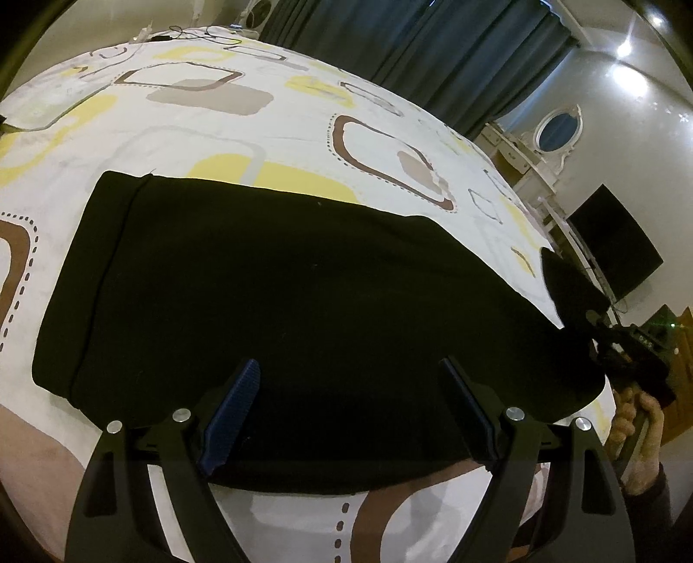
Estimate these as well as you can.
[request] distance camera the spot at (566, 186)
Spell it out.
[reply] one hundred eighty centimetres
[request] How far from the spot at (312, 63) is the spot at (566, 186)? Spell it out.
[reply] two hundred forty-nine centimetres
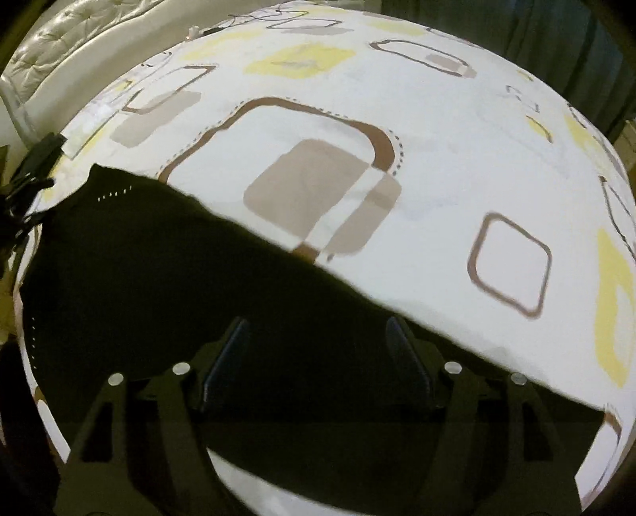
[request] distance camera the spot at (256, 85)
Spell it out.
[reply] thirty-five centimetres
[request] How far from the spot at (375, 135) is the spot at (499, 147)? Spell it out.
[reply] twenty centimetres
